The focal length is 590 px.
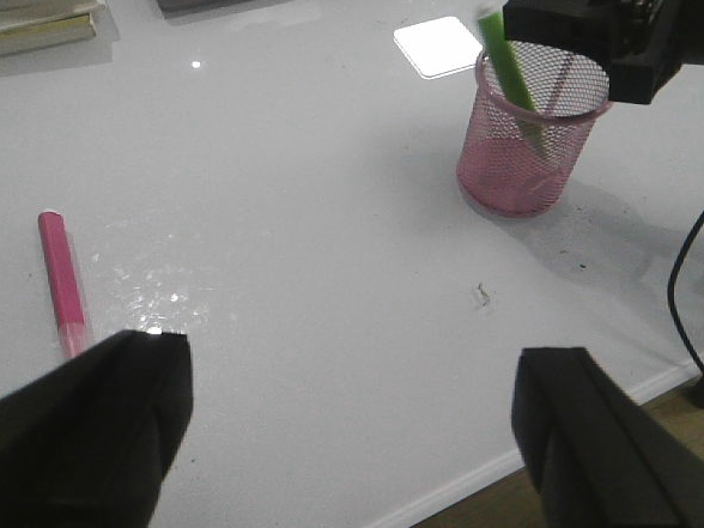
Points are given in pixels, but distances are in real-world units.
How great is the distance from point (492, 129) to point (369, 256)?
11.8 centimetres

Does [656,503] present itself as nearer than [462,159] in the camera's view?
Yes

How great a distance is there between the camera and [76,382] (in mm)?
88

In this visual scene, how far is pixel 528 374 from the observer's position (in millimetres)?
102

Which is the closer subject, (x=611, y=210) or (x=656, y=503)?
(x=656, y=503)

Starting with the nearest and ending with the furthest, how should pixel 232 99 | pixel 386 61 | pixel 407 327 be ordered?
1. pixel 407 327
2. pixel 232 99
3. pixel 386 61

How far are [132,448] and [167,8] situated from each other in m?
0.564

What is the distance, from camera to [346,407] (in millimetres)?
347

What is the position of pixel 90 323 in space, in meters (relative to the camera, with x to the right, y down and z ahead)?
(-0.164, 0.037, 0.375)

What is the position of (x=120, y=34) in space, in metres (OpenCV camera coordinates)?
(-0.213, -0.212, 0.543)

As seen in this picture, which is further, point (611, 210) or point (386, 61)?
point (386, 61)

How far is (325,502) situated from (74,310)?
7.60 inches

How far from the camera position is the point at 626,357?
1.209 ft

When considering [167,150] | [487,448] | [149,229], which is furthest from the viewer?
[167,150]

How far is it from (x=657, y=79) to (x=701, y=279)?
18.1 cm

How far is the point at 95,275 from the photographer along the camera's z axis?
39.5 cm

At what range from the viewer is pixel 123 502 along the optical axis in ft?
0.259

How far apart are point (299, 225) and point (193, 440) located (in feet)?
0.528

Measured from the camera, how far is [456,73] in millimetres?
521

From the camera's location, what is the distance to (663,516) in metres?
0.070

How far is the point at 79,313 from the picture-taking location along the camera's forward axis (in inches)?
14.67

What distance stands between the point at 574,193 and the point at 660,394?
158 millimetres

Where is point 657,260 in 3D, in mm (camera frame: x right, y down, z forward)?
(214, -3, 410)
